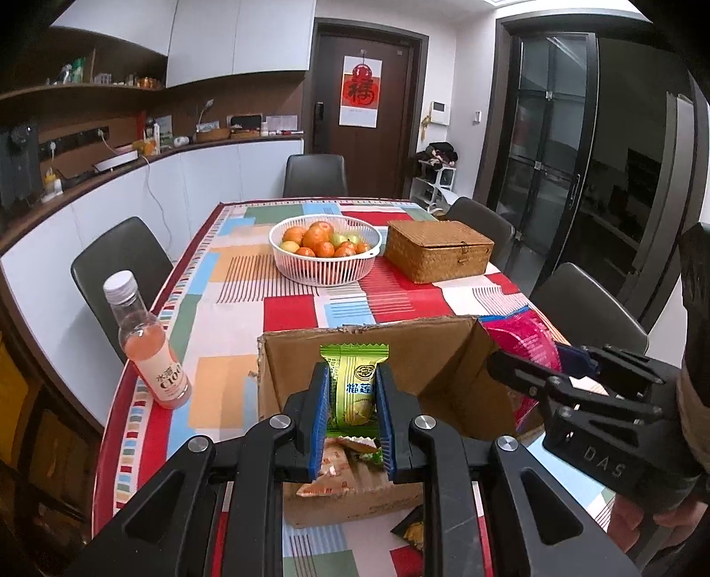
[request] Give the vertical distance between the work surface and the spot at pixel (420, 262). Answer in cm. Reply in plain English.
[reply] It's 5.5 cm up.
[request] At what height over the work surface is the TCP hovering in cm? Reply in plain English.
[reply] I'd estimate 21.0 cm.
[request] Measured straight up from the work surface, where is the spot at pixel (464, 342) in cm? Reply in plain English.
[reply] It's 11.1 cm up.
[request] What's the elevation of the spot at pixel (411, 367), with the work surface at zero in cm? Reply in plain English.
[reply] It's 8.3 cm up.
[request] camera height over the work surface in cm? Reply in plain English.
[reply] The camera is at 31.6 cm.
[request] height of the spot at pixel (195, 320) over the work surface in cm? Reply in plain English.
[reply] It's 0.0 cm up.
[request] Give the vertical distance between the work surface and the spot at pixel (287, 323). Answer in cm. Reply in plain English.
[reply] Its height is 0.0 cm.
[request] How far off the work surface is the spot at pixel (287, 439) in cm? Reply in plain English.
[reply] It's 23.7 cm up.
